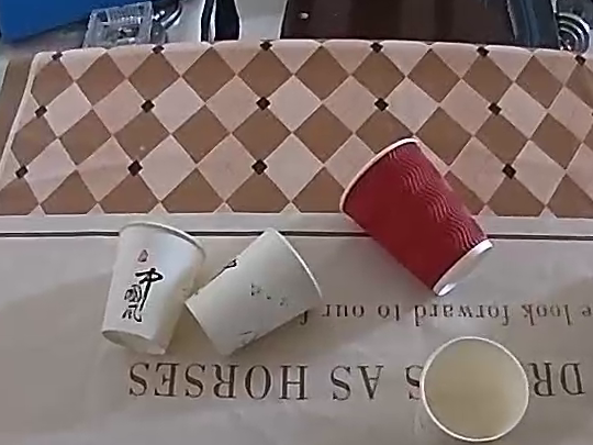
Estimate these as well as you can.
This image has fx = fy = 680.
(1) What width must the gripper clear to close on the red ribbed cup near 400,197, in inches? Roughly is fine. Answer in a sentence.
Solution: The physical width of the red ribbed cup near 400,197 comes out to 3 in.
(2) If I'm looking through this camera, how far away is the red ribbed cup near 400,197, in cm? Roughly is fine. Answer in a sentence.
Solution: The distance from the camera to the red ribbed cup near 400,197 is 54 cm.
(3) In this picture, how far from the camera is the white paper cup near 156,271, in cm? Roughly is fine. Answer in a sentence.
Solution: The distance between the lens and the white paper cup near 156,271 is 53 cm.
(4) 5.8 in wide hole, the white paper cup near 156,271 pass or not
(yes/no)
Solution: yes
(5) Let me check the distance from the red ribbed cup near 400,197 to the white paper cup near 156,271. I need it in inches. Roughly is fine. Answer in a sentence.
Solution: The distance from the red ribbed cup near 400,197 to the white paper cup near 156,271 is 8 in.
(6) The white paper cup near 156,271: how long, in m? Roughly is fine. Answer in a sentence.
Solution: From one end to the other, the white paper cup near 156,271 is roughly 0.10 m.
